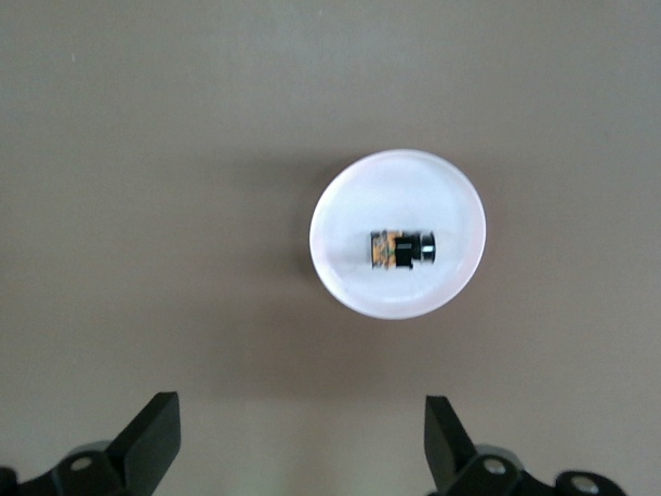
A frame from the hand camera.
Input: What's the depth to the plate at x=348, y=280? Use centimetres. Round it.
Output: 47 centimetres.
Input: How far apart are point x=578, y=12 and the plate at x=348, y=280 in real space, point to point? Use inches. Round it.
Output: 13 inches.
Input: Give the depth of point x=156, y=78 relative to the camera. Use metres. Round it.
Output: 0.41 metres.
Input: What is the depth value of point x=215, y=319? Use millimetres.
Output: 494 millimetres.
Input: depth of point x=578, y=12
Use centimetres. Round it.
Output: 39 centimetres.
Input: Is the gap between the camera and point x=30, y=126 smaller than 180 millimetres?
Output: Nope.
